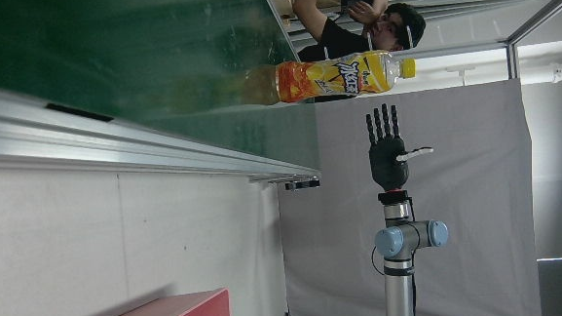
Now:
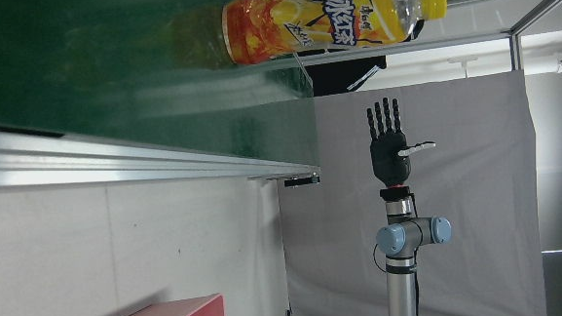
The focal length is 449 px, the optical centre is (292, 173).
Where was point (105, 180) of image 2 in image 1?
[142, 164]
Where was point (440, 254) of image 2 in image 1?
[437, 257]
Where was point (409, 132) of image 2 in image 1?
[407, 137]
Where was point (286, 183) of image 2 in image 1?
[287, 187]
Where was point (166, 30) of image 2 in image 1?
[189, 33]
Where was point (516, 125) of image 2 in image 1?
[512, 132]
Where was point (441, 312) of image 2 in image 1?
out of view
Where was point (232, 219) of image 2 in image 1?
[234, 220]
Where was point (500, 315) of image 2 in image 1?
out of view
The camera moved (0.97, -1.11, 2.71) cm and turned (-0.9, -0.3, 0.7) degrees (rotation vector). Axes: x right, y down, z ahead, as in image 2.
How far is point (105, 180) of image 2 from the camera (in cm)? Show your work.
Match in image 1: (142, 164)
Lens distortion: small
With the camera's turn undone = (142, 164) rotated by (0.9, 0.3, -0.7) degrees = (144, 159)
Parallax in x = 144 - 105 = 39 px
Pixels from centre = 144 - 292 = -148 px
Depth = (focal length * move right - pixels from centre * move ahead) / parallax = (449 * 0.97 - (-148) * 2.71) / 39 = (435.53 - (-401.08)) / 39 = 836.61 / 39 = 21.5 cm
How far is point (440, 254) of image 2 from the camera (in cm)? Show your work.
Match in image 1: (437, 257)
Lens distortion: small
With the camera's turn undone = (437, 257) rotated by (0.9, 0.3, -0.7) degrees = (440, 248)
Parallax in y = 248 - 254 = -6 px, too small to triangulate
Estimated depth ≈ 163.9 cm
